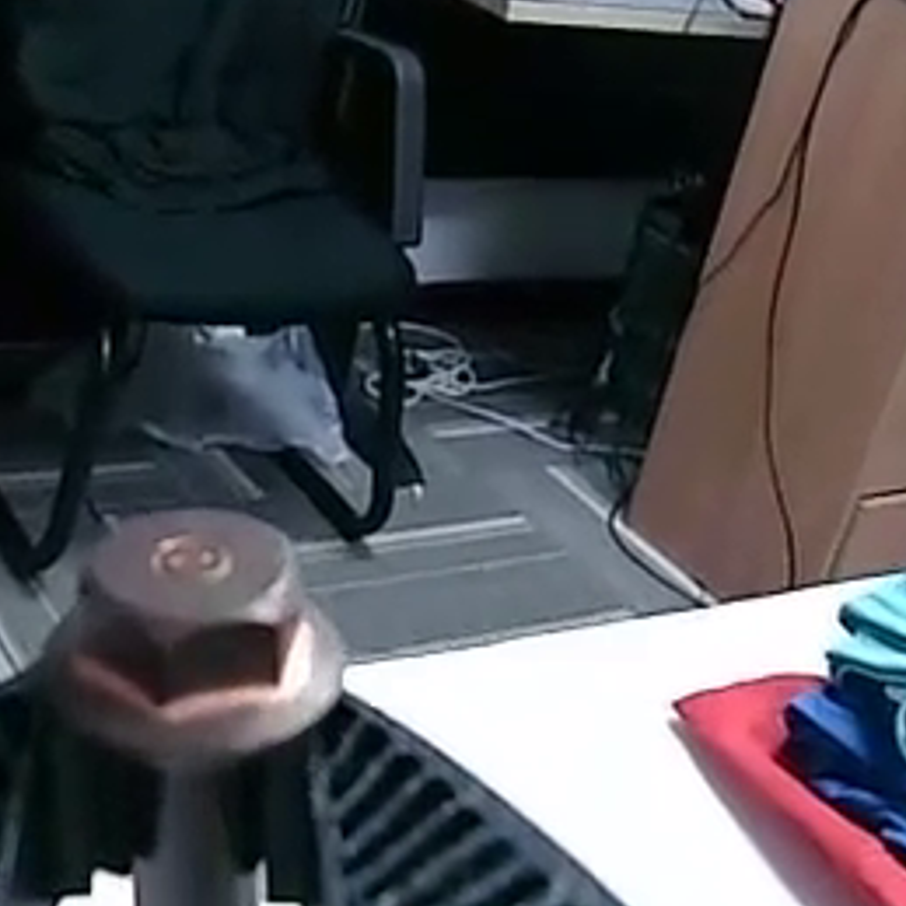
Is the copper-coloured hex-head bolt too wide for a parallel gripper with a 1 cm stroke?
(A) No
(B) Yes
B

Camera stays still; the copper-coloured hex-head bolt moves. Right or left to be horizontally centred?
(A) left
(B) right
B

